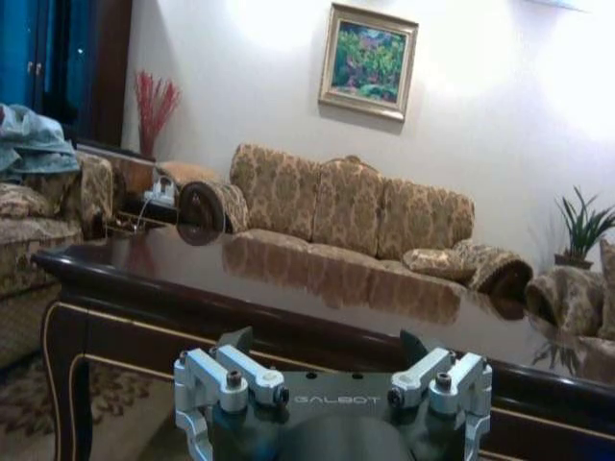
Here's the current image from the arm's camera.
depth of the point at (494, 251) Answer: 1.989 meters
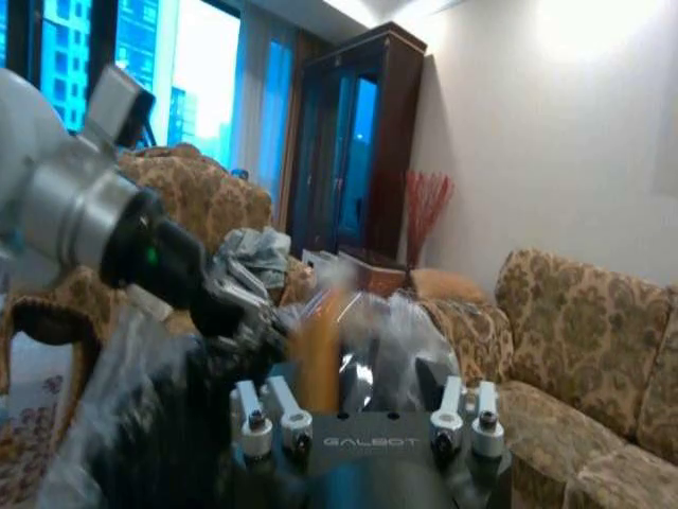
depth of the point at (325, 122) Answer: 3.532 meters
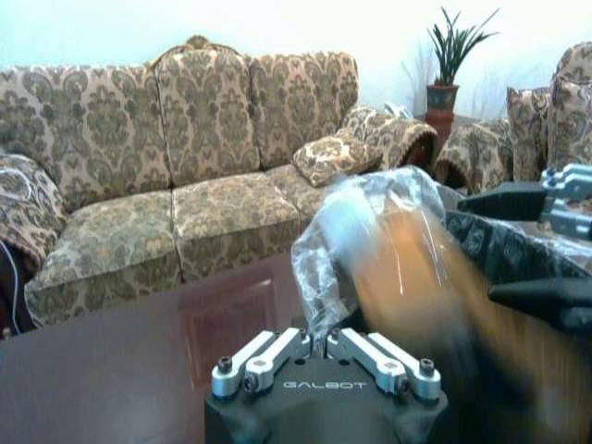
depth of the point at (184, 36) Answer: 1.850 meters
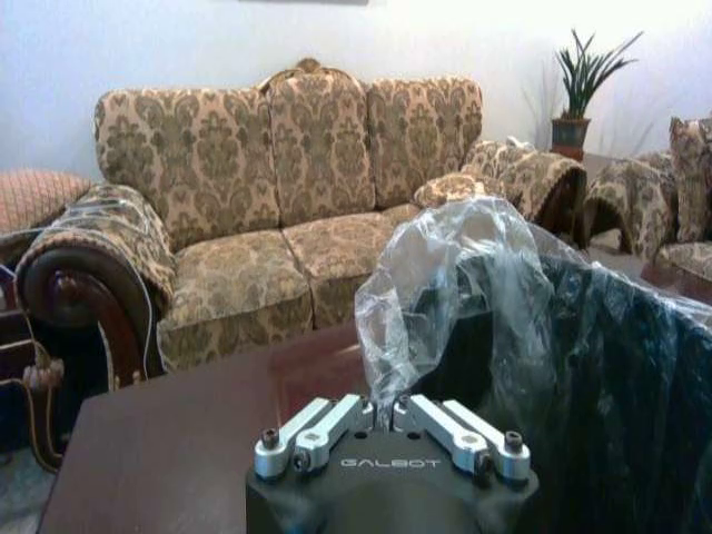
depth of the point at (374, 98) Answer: 1.942 meters
